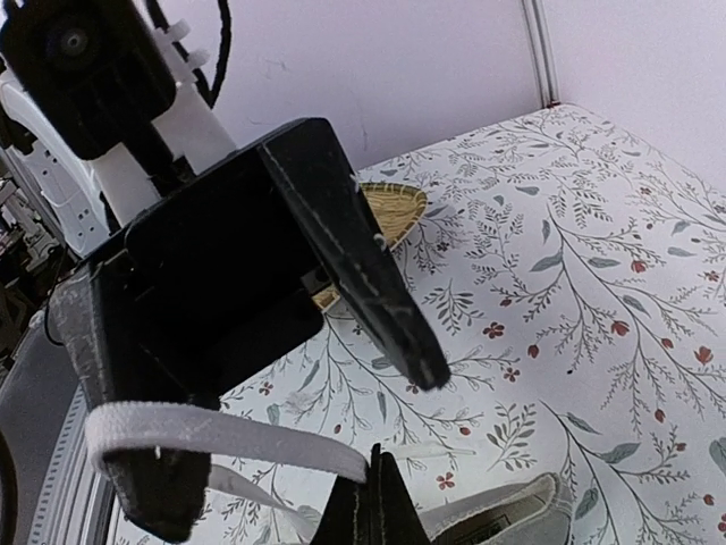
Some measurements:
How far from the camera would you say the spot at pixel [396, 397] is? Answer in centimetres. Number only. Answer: 29
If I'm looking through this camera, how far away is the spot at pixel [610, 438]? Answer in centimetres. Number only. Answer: 20
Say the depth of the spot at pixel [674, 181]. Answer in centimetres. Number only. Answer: 34
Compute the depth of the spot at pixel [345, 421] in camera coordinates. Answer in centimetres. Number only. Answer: 29
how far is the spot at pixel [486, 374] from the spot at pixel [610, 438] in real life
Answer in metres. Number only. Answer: 0.11
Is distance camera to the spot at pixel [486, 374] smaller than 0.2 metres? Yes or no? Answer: No.
